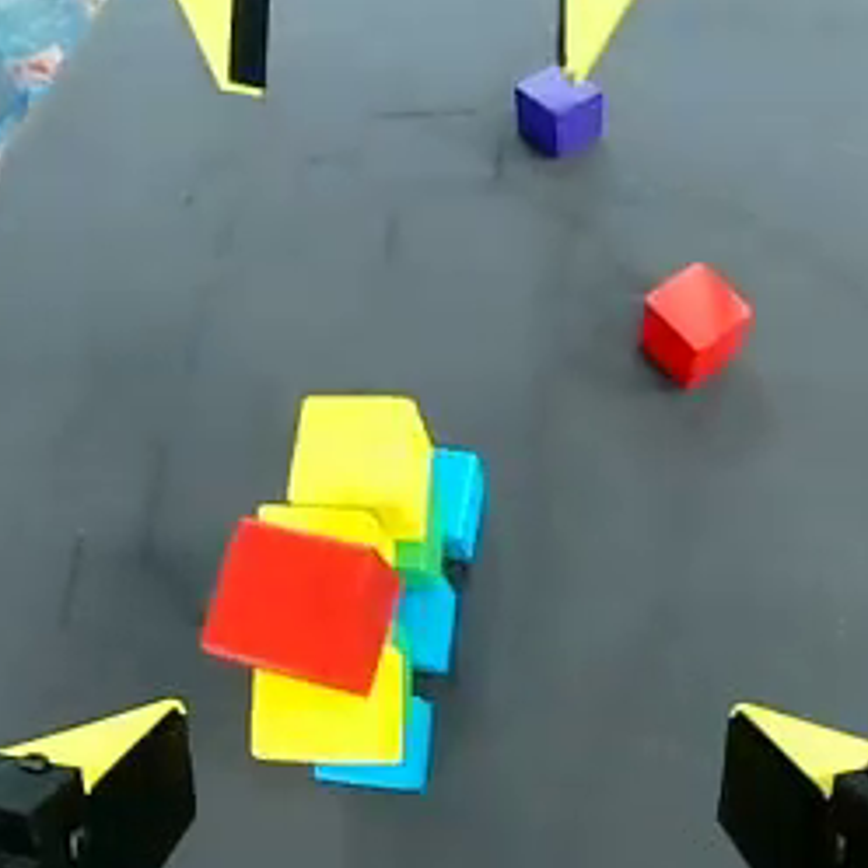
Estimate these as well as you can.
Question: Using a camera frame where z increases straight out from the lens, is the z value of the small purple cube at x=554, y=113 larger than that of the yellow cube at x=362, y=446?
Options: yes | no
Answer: yes

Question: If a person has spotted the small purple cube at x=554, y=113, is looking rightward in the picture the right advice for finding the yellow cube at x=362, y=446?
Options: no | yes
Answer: no

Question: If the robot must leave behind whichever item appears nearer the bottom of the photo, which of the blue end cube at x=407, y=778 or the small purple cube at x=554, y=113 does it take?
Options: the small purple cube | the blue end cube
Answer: the small purple cube

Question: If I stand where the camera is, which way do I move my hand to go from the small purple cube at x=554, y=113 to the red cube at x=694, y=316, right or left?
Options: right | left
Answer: right

